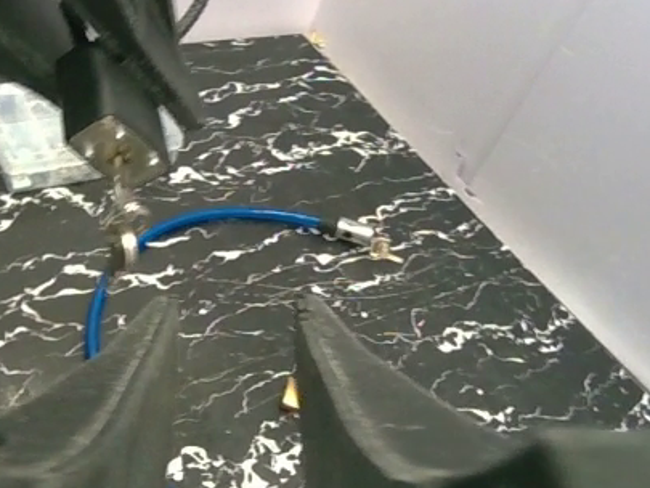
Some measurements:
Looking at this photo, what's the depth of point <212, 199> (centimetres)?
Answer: roughly 78.3 centimetres
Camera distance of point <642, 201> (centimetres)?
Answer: roughly 78.5 centimetres
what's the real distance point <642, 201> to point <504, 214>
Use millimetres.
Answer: roughly 178 millimetres
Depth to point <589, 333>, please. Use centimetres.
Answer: roughly 84.4 centimetres
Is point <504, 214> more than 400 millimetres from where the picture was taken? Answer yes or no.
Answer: yes
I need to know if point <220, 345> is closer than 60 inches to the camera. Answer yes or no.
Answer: yes
